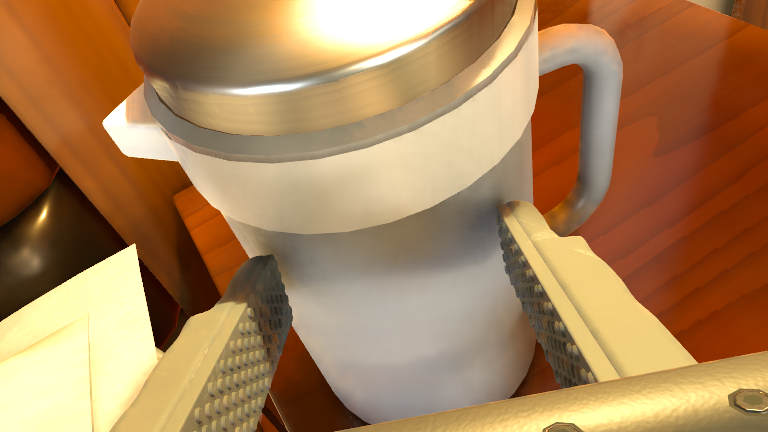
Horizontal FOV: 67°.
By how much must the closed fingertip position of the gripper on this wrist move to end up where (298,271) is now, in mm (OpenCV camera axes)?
(-30, 3, 2)

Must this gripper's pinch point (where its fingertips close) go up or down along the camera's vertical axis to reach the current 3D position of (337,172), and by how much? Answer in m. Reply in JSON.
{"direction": "up", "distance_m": 0.026}

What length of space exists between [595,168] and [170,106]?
19.7cm

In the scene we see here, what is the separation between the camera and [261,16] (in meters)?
0.14

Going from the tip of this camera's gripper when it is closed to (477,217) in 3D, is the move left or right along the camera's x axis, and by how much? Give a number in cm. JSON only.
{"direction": "right", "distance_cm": 2.7}

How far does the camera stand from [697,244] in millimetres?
324

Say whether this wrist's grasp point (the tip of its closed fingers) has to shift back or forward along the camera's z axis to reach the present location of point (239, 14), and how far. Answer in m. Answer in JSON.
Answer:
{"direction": "back", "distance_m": 0.043}

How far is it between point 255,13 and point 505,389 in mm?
207

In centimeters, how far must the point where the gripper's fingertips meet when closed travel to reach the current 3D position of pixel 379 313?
2.2

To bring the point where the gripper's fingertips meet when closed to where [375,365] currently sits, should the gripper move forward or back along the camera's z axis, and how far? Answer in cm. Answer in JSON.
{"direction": "forward", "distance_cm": 4.3}

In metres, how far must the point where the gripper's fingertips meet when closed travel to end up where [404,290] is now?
0.01

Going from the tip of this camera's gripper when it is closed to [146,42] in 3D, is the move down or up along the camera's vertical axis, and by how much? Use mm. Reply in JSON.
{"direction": "up", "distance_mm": 62}

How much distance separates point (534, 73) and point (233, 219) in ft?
0.34

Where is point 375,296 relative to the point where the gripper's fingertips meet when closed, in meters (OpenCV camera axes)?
(-0.005, 0.011, 0.005)

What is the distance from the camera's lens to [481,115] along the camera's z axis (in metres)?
0.15

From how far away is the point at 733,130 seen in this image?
37.4cm

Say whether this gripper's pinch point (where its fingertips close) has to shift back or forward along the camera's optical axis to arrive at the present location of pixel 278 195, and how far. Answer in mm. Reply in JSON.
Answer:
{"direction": "back", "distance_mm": 32}

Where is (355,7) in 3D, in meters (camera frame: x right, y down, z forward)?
(-0.007, -0.048, 0.133)

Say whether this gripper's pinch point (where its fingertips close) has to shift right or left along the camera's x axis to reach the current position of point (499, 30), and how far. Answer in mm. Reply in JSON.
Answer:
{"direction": "right", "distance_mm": 28}

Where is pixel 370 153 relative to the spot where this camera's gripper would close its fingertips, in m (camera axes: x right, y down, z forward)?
(-0.006, -0.031, -0.044)
